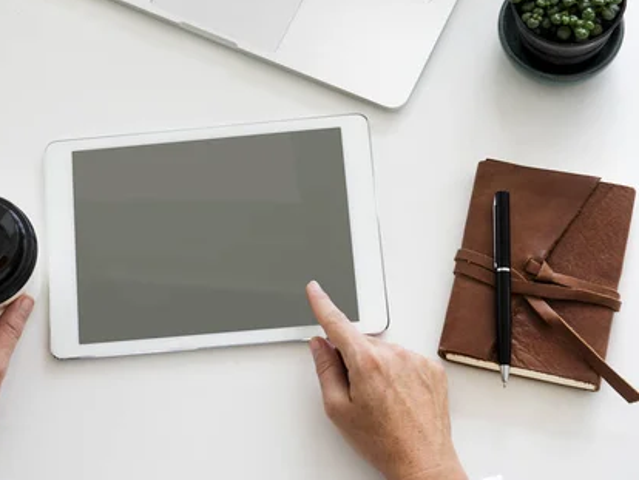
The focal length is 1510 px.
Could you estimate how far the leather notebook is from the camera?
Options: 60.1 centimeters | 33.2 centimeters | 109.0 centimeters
109.0 centimeters

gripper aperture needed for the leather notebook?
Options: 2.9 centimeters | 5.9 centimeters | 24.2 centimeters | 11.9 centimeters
11.9 centimeters

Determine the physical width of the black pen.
1.1 centimeters

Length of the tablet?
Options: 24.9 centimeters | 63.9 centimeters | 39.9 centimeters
24.9 centimeters

